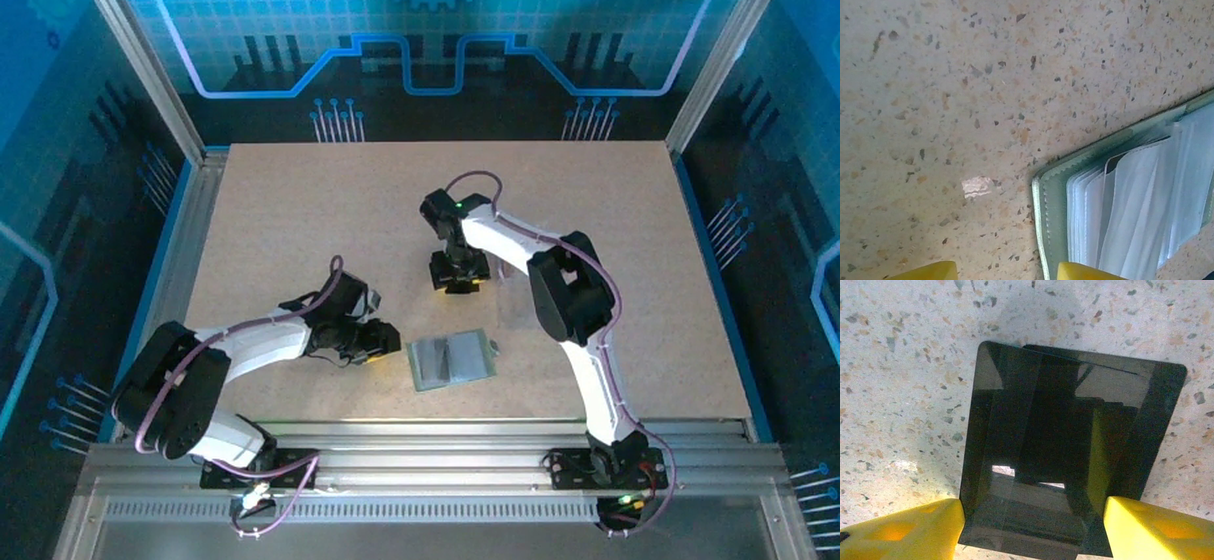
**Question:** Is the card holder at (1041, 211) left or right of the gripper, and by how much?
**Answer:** Right: 13 millimetres

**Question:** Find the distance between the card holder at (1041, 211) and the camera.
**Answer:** Around 118 millimetres

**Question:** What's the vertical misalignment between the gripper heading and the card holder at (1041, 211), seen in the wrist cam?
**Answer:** Up: 3 millimetres

